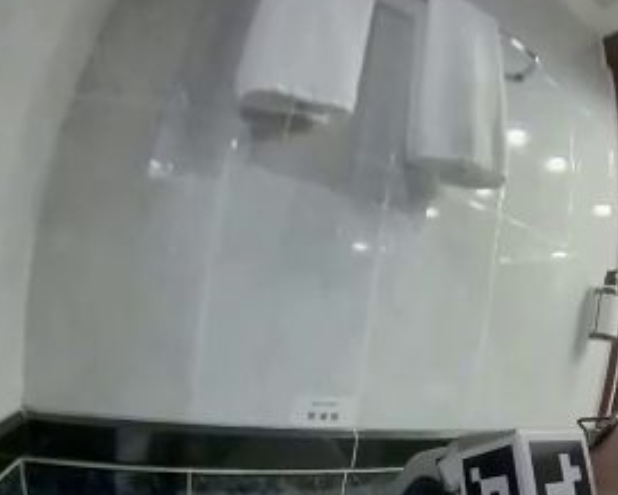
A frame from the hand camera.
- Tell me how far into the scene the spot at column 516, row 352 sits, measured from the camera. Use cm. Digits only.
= 57.0
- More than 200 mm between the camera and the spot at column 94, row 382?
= yep
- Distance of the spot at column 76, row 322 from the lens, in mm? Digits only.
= 384
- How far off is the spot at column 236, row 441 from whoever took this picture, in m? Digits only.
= 0.406
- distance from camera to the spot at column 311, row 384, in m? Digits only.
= 0.449
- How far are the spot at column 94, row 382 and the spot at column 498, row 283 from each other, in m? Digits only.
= 0.651
